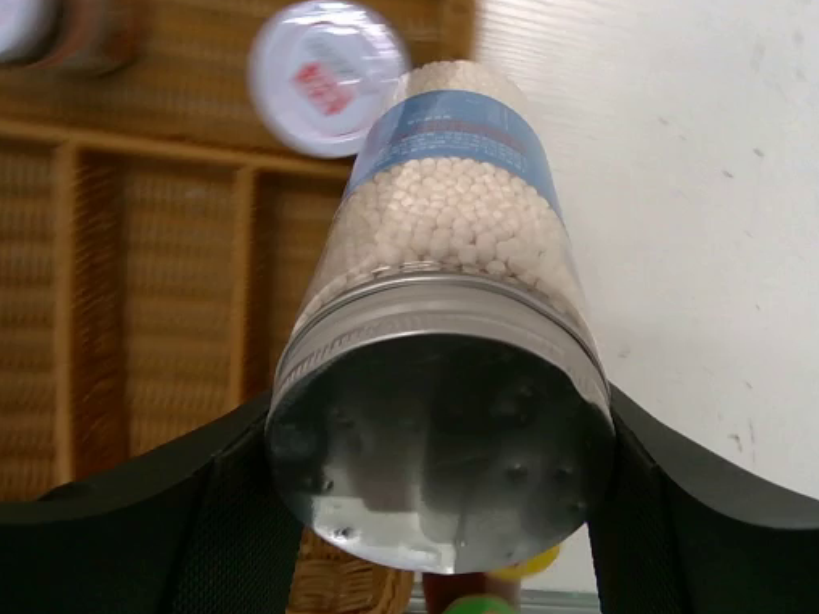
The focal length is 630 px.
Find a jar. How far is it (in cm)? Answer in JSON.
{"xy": [440, 437], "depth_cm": 10.1}
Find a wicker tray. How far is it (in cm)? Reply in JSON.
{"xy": [144, 229], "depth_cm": 35.9}
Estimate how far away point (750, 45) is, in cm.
36.1
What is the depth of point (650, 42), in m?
0.357
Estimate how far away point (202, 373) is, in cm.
38.2
